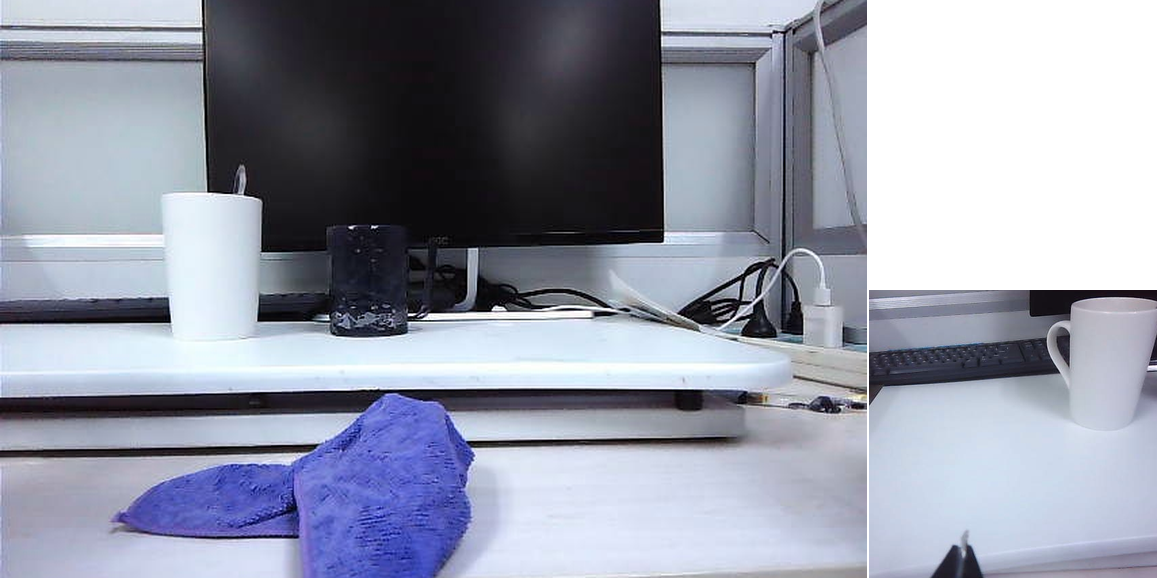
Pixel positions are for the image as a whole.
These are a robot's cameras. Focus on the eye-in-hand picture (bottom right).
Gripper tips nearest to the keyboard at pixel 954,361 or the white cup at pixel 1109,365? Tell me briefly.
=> Looks like the white cup.
